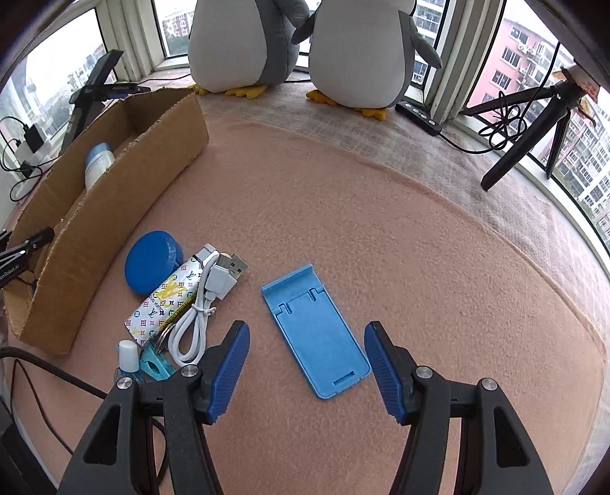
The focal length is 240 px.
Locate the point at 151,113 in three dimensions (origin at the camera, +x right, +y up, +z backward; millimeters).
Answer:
(-181, 177, -188)

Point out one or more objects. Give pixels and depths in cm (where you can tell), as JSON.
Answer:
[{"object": "white cap", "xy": [128, 358], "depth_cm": 10.3}, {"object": "pinkish-brown felt cloth", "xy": [381, 190], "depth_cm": 18.4}, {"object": "black tripod", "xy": [534, 126]}, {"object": "round dark-blue lid", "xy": [153, 263], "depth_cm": 14.0}, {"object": "flat light-blue plastic phone stand", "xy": [317, 335], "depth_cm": 13.3}, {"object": "white patterned oblong case", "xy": [168, 301], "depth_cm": 12.5}]

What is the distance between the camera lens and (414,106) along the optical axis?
254 mm

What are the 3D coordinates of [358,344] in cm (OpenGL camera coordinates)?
(3.1, -4.7, -13.2)

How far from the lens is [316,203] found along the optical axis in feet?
0.578

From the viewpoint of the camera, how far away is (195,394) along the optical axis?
0.215ft

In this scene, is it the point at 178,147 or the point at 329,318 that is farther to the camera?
the point at 178,147

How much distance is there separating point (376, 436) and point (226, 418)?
92 mm

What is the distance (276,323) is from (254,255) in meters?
0.048

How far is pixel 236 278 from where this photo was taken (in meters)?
0.150

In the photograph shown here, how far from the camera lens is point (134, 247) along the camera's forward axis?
0.475 ft

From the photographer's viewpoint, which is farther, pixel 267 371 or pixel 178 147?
pixel 178 147

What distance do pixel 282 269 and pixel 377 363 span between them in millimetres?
87

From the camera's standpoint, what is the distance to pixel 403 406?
0.062 metres

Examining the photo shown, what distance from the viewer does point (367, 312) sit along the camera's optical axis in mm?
144

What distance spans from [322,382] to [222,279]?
0.083 meters

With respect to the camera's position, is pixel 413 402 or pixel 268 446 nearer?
pixel 413 402

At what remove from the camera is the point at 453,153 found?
0.220 metres
